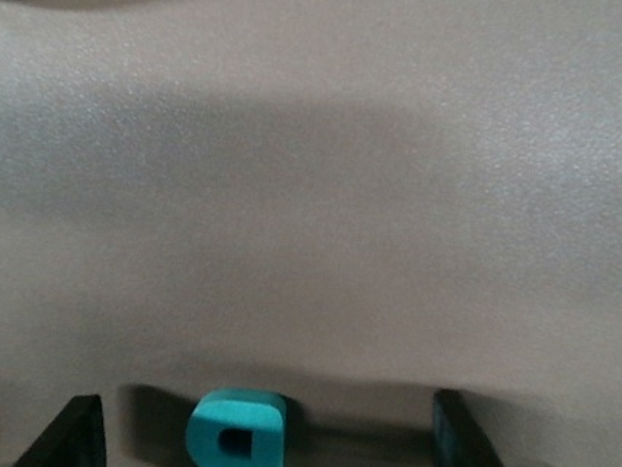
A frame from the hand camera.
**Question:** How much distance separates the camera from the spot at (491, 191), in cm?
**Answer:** About 13.7 cm.

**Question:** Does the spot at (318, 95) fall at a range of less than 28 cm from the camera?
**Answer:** Yes.

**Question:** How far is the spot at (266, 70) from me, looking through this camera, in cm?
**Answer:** About 14.0 cm.

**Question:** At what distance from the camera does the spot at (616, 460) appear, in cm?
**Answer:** About 14.3 cm.

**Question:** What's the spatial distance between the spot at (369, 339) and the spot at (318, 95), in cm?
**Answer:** About 6.3 cm.

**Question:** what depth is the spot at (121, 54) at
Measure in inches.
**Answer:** About 5.6 in.

